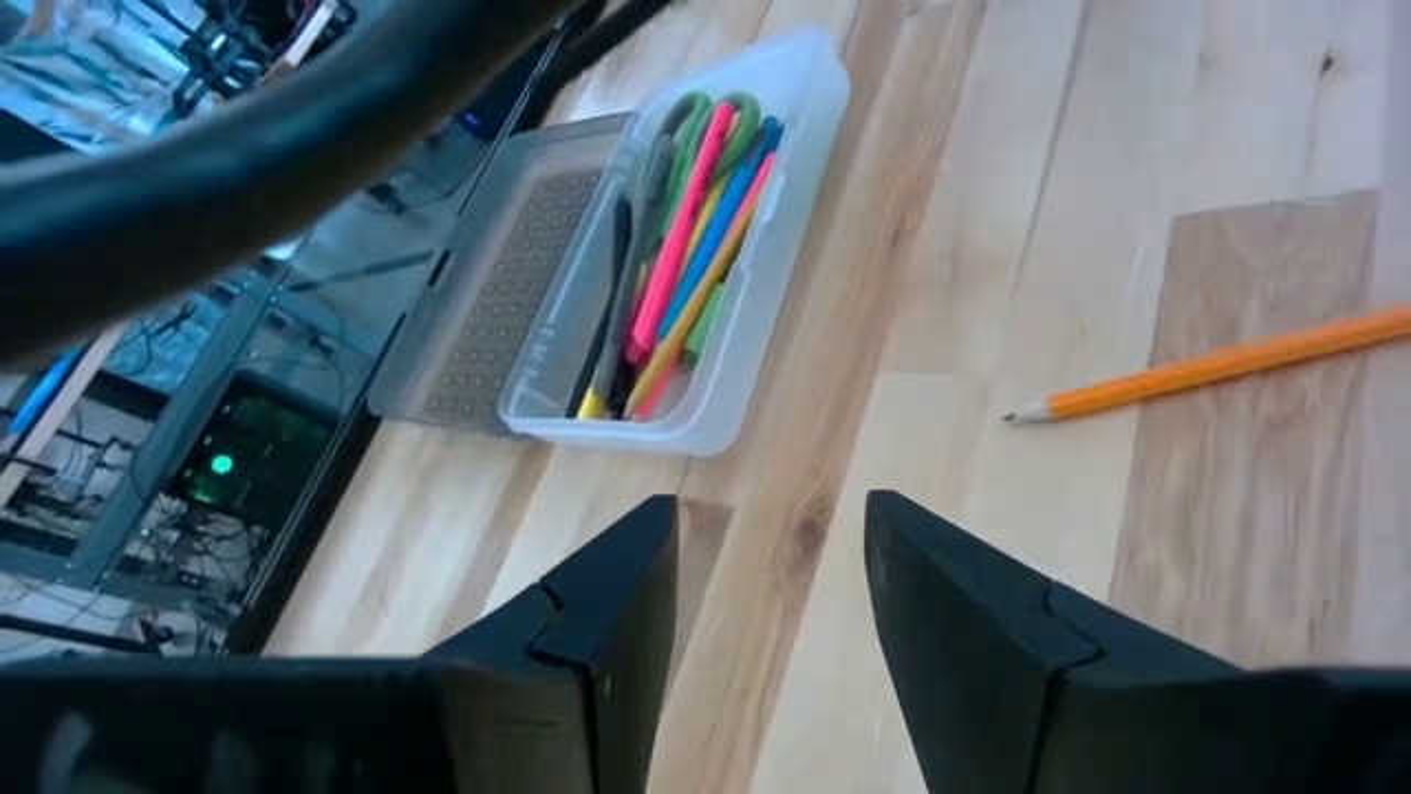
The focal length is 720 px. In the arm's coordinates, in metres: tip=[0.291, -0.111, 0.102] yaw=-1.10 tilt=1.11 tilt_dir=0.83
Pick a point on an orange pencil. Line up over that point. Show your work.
Orange pencil: pixel (1370, 329)
Where the gripper would land: (1013, 694)
Gap right in the picture ≈ 0.106 m
Gap up in the picture ≈ 0.067 m
Picture right, in the arm's axes = (cos(yaw), sin(yaw)) = (cos(-1.10), sin(-1.10)) = (0.454, -0.891)
Picture up, in the arm's axes = (-sin(yaw), cos(yaw)) = (0.891, 0.454)
Move = gap right × picture right + gap up × picture up = 0.106 × (0.454, -0.891) + 0.067 × (0.891, 0.454) = (0.108, -0.064) m
Goal = tip + move = (0.291, -0.111) + (0.108, -0.064) = (0.399, -0.175) m
Distance to move = √(0.108² + (-0.064)²) = 0.126 m
Lined up to begin with (within 0.02 m)? 0.126 ≥ 0.02, so no
